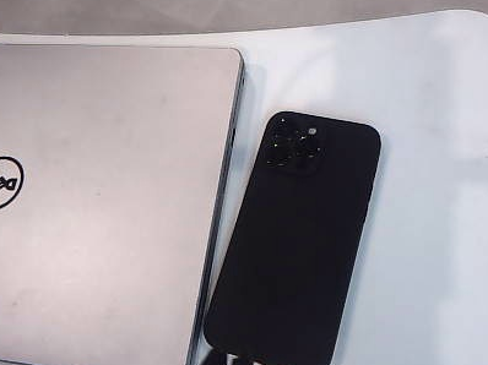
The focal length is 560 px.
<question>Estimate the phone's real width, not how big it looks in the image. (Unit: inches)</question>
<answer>3.1 inches</answer>
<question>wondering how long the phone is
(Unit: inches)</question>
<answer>6.4 inches</answer>
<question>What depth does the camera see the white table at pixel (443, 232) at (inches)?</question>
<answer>13.7 inches</answer>
